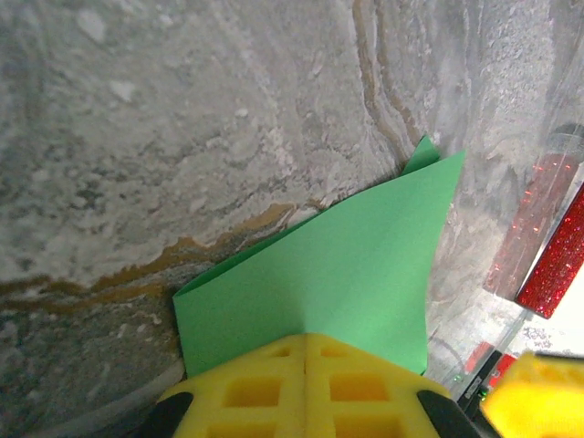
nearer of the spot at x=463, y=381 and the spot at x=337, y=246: the spot at x=337, y=246
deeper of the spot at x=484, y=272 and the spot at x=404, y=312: the spot at x=484, y=272
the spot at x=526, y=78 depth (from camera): 146 millimetres
